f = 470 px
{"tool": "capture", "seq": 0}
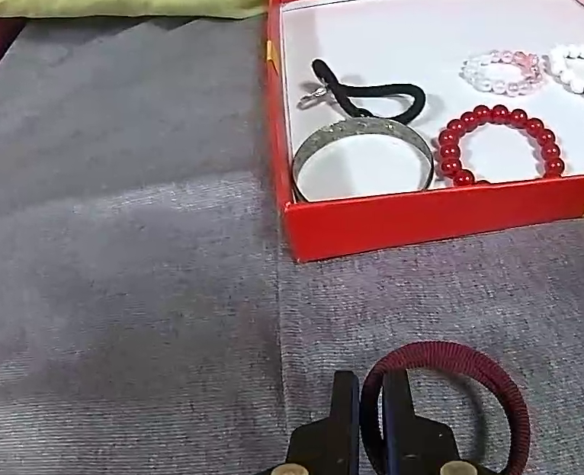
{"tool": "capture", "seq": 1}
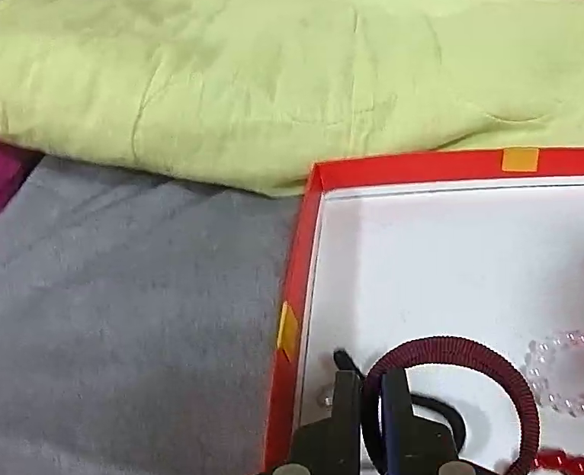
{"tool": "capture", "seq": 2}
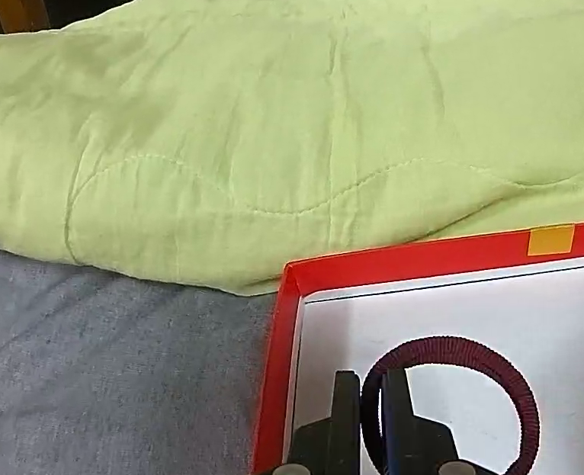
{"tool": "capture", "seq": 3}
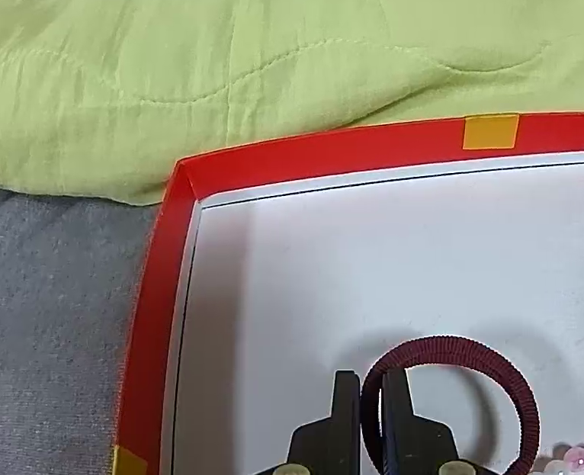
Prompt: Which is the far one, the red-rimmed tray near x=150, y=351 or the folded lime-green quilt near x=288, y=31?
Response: The folded lime-green quilt is more distant.

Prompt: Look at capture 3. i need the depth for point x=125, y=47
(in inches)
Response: Approximately 7.7 inches.

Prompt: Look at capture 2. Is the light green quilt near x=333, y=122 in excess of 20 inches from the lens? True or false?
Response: false

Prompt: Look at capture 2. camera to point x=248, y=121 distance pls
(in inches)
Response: Approximately 10.1 inches.

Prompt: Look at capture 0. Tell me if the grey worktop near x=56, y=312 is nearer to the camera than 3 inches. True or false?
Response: false

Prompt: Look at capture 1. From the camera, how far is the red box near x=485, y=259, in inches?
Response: It's 9.6 inches away.

